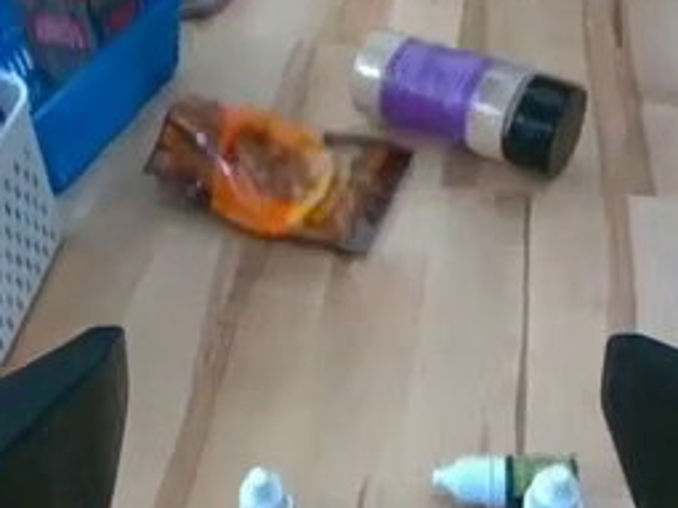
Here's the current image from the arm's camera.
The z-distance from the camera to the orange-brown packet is 0.424 metres.
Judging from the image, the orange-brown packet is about 0.117 metres long.
